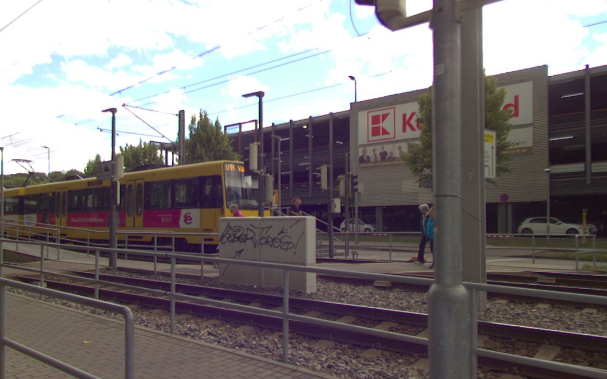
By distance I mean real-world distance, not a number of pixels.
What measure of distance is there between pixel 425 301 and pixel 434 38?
7.17m

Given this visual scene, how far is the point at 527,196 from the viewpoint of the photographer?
36.9m

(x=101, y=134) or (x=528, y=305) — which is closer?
(x=528, y=305)

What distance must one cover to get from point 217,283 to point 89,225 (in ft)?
51.7

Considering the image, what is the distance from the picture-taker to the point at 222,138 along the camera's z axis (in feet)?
148

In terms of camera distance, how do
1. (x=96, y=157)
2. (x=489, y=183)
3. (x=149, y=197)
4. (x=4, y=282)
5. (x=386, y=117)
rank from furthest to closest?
(x=96, y=157) > (x=386, y=117) > (x=149, y=197) > (x=4, y=282) > (x=489, y=183)

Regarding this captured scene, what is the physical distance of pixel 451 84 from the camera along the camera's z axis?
2.12 m

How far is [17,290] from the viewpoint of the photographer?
9702 millimetres

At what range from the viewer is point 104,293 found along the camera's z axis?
9.96 m

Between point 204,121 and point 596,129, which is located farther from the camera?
point 204,121

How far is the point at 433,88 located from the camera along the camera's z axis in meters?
2.18

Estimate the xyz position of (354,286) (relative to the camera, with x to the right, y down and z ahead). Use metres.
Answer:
(1.08, 2.06, 11.11)

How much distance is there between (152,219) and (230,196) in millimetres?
3577

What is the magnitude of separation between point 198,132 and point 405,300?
37546 millimetres

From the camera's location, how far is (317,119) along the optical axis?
48.4 m

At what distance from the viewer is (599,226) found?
125ft

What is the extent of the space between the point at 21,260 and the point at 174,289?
9458 mm

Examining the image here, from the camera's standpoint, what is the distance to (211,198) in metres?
18.0

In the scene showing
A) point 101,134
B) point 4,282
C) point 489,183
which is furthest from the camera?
point 101,134

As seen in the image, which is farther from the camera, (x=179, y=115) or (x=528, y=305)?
(x=179, y=115)

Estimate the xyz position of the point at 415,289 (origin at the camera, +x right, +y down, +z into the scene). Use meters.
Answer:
(2.19, 1.93, 10.27)

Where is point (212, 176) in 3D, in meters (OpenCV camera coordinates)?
(-3.36, -0.47, 18.10)

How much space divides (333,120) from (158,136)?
24365 millimetres
